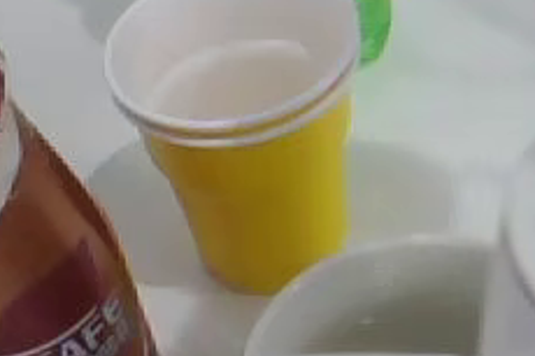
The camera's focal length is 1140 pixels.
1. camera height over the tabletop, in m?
0.280
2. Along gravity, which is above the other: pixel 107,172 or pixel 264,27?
pixel 264,27
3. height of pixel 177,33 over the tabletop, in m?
0.070
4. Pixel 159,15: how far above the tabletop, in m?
0.077
